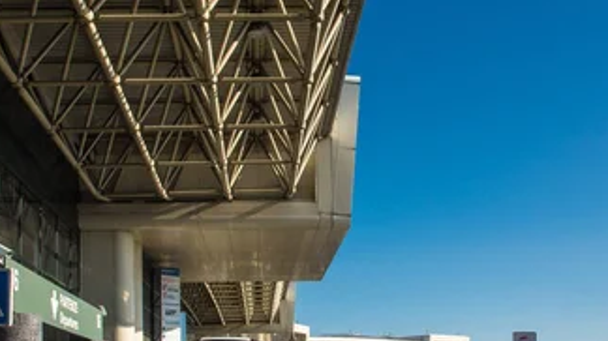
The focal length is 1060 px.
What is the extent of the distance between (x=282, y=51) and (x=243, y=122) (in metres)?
5.69

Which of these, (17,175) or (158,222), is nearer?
(17,175)

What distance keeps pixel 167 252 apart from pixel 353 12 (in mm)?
22532

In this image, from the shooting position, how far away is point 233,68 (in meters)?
28.7

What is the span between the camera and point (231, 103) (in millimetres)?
27947

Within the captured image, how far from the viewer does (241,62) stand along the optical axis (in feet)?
87.5

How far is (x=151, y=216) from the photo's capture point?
1449 inches

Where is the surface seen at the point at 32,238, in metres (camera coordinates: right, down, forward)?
(-7.69, 1.94, 29.95)

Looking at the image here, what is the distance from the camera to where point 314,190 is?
123ft

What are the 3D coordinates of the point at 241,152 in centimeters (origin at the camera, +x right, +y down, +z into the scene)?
(-198, -56, 3346)

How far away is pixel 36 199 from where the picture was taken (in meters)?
30.6

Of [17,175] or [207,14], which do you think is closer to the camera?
[207,14]

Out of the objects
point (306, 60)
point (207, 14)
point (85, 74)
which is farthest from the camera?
point (85, 74)

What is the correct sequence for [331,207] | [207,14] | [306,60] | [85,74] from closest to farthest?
1. [207,14]
2. [306,60]
3. [85,74]
4. [331,207]

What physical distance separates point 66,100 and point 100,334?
9.94 meters

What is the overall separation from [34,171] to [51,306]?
48.4 ft

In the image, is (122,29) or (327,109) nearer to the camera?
(122,29)

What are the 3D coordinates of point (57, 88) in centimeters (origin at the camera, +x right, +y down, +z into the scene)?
(-681, -225, 2939)

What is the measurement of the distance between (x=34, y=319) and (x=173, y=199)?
2221 centimetres

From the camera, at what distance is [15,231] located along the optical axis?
27792mm

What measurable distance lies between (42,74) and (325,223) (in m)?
12.5

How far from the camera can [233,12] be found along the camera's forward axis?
70.7ft

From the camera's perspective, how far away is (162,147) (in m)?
32.1
